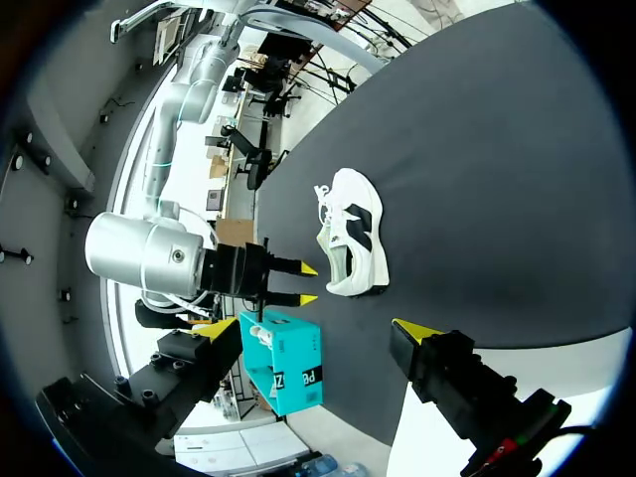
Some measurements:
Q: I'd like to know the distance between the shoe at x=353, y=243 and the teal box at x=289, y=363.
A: ~38.5 centimeters
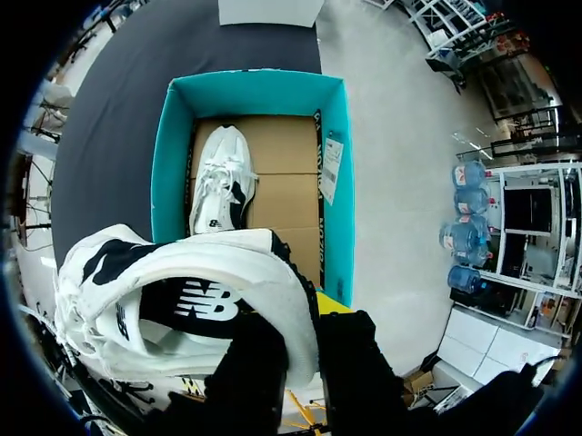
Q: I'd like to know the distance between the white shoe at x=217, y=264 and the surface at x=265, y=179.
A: ~32.5 centimeters
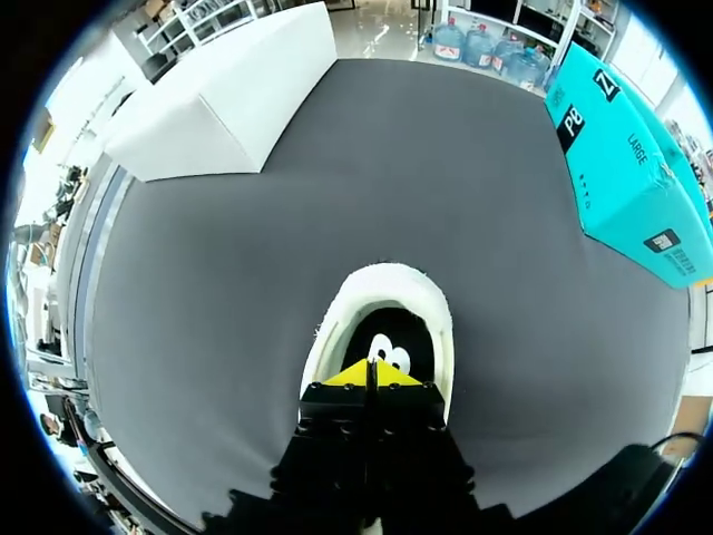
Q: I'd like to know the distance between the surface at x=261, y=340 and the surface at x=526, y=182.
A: ~33.0 centimeters
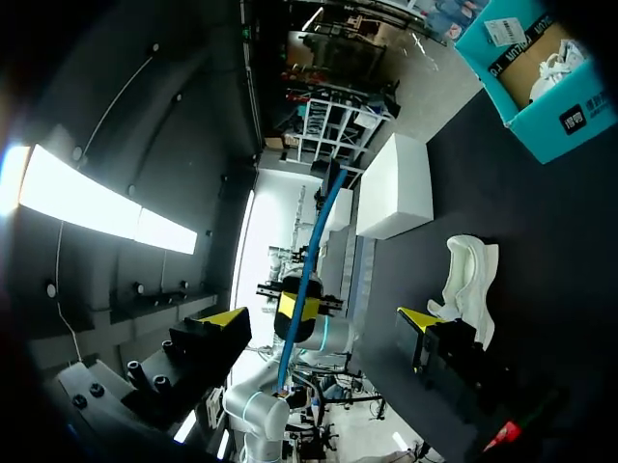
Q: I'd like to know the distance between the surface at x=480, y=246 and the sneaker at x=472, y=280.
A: ~7.3 centimeters
